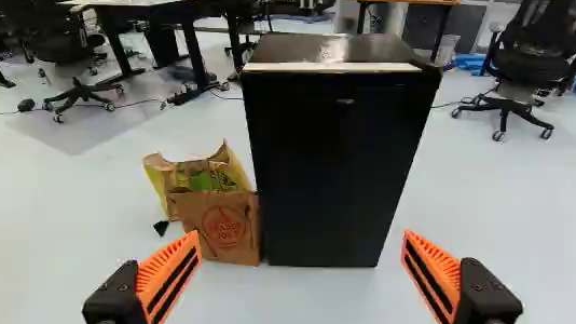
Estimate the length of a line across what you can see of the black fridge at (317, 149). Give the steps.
Real size ≈ 43.9 cm
Edge pixels: (252, 149), (416, 151)
Apparent size = √((416 − 252)² + (151 − 149)²) = 164 px
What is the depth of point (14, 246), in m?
1.130
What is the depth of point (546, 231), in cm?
116.8
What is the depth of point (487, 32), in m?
2.771
